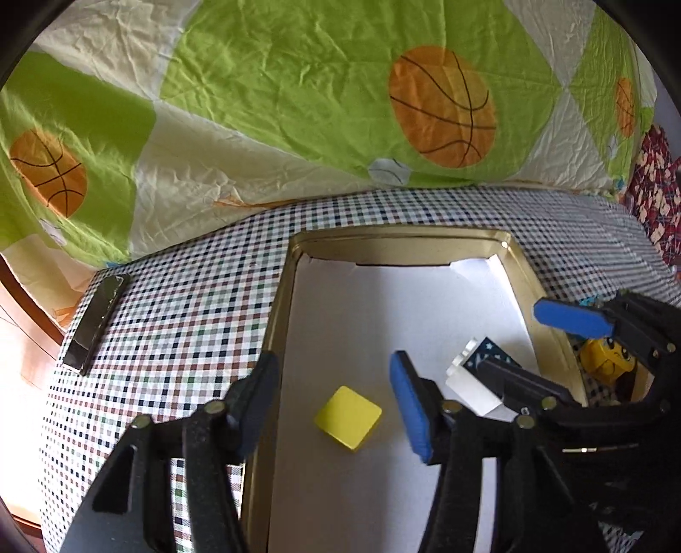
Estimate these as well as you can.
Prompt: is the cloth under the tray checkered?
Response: yes, it's checkered

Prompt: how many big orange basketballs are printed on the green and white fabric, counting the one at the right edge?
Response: there are three orange basketballs.

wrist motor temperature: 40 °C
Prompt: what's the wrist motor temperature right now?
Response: the wrist motor is at 40 °C.

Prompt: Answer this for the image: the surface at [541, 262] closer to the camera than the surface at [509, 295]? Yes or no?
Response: No.

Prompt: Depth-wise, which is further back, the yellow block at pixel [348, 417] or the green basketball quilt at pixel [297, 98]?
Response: green basketball quilt

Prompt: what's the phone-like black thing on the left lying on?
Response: the checkered cloth

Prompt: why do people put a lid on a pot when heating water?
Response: it keeps the heat in so the water boils faster.

